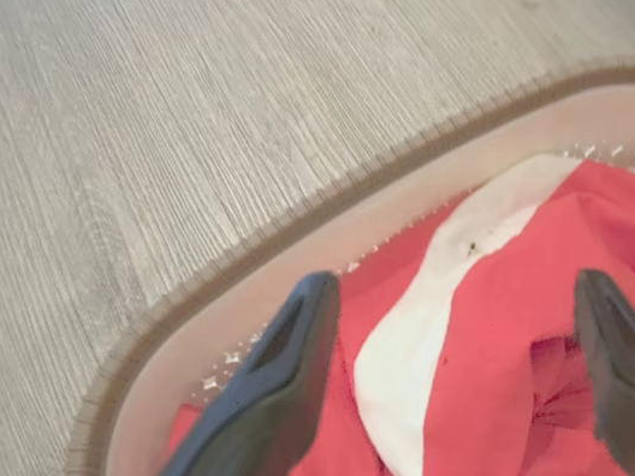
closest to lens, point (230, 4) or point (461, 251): Point (461, 251)
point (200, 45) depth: 47 cm
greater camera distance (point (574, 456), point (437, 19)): Point (437, 19)
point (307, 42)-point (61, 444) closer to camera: Point (61, 444)
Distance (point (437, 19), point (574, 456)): 34 cm
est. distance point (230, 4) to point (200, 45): 4 cm
